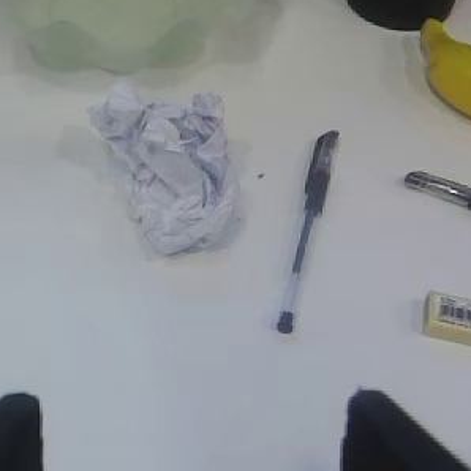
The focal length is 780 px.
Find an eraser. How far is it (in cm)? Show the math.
Location: (459, 316)
Edges: (454, 341), (463, 298)
Size in pixels = sqrt((463 - 454)^2 + (341 - 298)^2) = 44 px
Real size ≈ 2.3 cm
Distance from the camera = focal length * real size / size in pixels = 780 * 2.3 / 44 = 40.8 cm
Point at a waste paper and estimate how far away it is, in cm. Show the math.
Location: (169, 166)
Edges: (154, 101), (187, 254)
Size in pixels = sqrt((187 - 154)^2 + (254 - 101)^2) = 157 px
Real size ≈ 8.7 cm
Distance from the camera = focal length * real size / size in pixels = 780 * 8.7 / 157 = 43.2 cm
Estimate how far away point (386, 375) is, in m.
0.388
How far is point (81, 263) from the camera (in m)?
0.425
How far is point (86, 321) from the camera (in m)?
0.401
